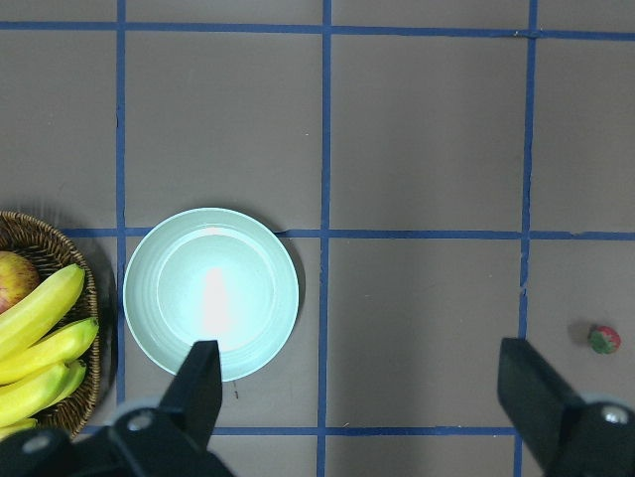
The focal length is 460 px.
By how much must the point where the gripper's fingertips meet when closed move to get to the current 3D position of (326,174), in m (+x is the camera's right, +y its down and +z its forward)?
(-0.010, -0.111, 0.378)

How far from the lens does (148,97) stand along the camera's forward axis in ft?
1.739

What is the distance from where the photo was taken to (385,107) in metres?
0.535

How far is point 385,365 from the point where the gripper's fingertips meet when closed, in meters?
0.409

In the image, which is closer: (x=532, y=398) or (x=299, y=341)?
(x=532, y=398)

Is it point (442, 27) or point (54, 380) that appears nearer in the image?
point (54, 380)

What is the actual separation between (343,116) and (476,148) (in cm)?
15.9

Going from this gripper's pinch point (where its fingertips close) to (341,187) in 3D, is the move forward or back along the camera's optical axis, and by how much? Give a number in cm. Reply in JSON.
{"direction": "forward", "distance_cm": 37.9}

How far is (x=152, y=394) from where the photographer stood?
543 mm

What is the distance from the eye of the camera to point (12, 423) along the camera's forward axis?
0.476m

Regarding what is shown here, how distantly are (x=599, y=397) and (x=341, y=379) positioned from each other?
31.1 centimetres

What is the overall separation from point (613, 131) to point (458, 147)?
0.603ft

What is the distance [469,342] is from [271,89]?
0.375m

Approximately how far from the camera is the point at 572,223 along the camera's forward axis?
0.546 metres

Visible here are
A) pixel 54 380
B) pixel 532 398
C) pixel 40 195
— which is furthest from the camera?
pixel 40 195

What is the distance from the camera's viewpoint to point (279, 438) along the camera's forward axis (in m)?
0.549

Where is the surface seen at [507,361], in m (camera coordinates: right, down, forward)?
(0.054, 0.037, 0.137)

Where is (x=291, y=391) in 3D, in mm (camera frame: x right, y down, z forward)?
(-40, 181, 547)

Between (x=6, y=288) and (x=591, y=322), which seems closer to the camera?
(x=6, y=288)

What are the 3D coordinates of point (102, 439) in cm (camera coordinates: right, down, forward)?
(-4.6, 4.2, 9.6)

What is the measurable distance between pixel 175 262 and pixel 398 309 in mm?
264

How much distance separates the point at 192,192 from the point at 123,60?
0.169 metres

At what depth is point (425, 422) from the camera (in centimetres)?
55.3

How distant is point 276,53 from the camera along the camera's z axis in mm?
531

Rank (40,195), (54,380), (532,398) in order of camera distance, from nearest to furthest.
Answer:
1. (532,398)
2. (54,380)
3. (40,195)

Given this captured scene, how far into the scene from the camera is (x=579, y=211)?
0.545 m

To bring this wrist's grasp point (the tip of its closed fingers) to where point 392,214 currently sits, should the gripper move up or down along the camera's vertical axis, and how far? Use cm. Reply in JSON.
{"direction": "up", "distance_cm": 6.5}
